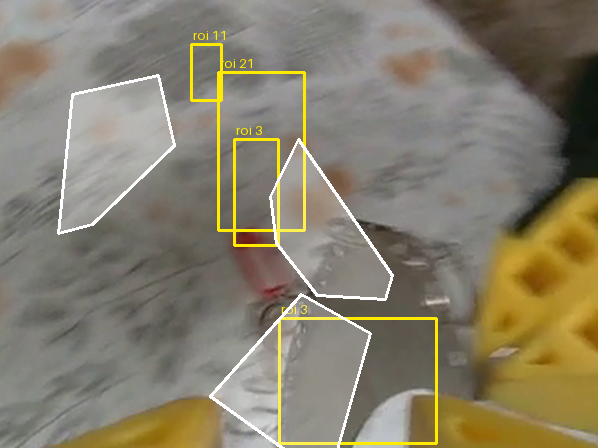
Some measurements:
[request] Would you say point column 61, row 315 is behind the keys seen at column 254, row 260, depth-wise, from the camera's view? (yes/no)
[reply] No
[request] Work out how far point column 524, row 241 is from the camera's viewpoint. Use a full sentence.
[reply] The distance from the camera to point column 524, row 241 is 18.4 centimetres.
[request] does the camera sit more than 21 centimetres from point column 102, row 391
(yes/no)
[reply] Yes
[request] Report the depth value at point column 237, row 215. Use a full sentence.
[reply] Measured from the camera, point column 237, row 215 is 44.9 centimetres away.
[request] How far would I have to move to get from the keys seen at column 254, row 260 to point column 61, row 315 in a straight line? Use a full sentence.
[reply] The distance of the keys seen at column 254, row 260 from point column 61, row 315 is about 11.9 centimetres.
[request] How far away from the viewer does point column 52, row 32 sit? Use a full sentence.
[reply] The z-distance from the camera to point column 52, row 32 is 46.6 centimetres.
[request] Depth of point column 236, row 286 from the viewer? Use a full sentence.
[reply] Seen from the camera, point column 236, row 286 lies at a depth of 41.7 centimetres.
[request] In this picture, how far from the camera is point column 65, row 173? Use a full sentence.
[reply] Seen from the camera, point column 65, row 173 lies at a depth of 40.7 centimetres.
